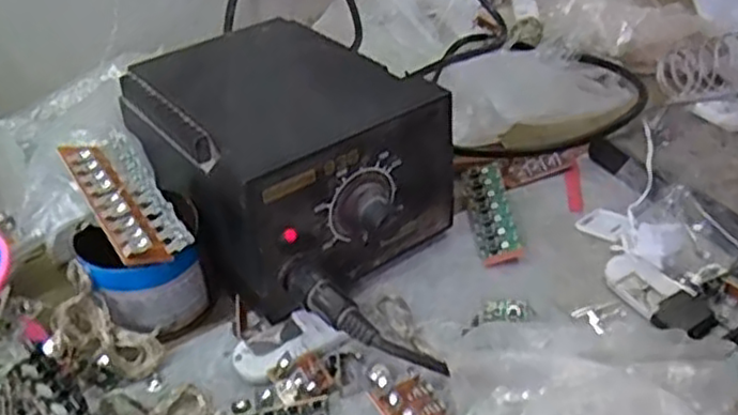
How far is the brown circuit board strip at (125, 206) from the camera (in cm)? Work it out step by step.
Endpoints: (90, 140), (163, 262)
True size ≈ 6.5 cm
Size in pixels = √((163 - 90)² + (262 - 140)²) = 142 px
Focal length ≈ 730 px
Depth = focal length × true size / size in pixels = 730 × 6.5 / 142 = 33.4 cm
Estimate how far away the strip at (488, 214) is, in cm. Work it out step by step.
Endpoints: (476, 165), (503, 262)
True size ≈ 5.4 cm
Size in pixels = √((503 - 476)² + (262 - 165)²) = 101 px
Depth = focal length × true size / size in pixels = 730 × 5.4 / 101 = 39.0 cm
